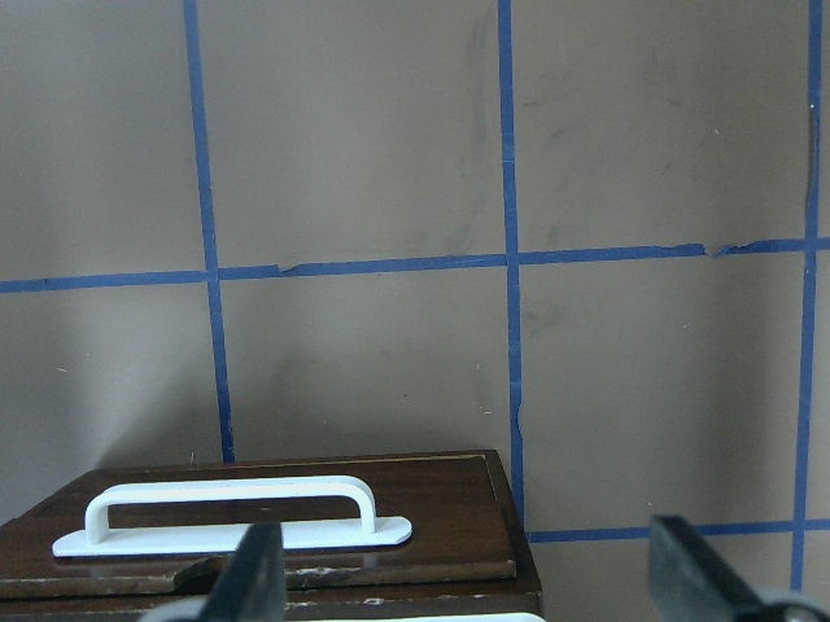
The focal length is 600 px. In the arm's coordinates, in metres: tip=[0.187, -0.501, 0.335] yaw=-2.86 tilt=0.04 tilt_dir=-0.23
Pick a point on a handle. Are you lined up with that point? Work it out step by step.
Handle: at (228, 487)
Spot straight below the gripper: (446, 351)
Gap right in the picture ~ -0.124 m
Gap up in the picture ~ -0.052 m
Picture right, in the arm's axes = (cos(yaw), sin(yaw)) = (cos(-2.86), sin(-2.86)) = (-0.961, -0.278)
Picture up, in the arm's axes = (-sin(yaw), cos(yaw)) = (0.278, -0.961)
Move = gap right * picture right + gap up * picture up = -0.124 * (-0.961, -0.278) + (-0.052) * (0.278, -0.961) = (0.105, 0.084) m
Goal = tip + move = (0.187, -0.501) + (0.105, 0.084) = (0.292, -0.417) m
Distance to move = sqrt(0.105**2 + 0.084**2) = 0.134 m
Lined up (within 0.02 m)? 0.134 >= 0.02, so no
